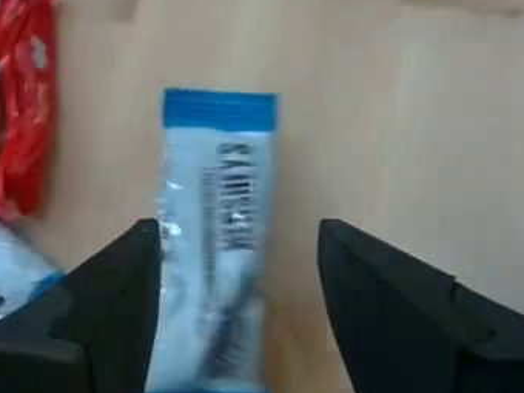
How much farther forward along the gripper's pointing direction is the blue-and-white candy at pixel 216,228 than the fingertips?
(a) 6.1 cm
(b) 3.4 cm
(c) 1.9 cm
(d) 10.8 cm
c
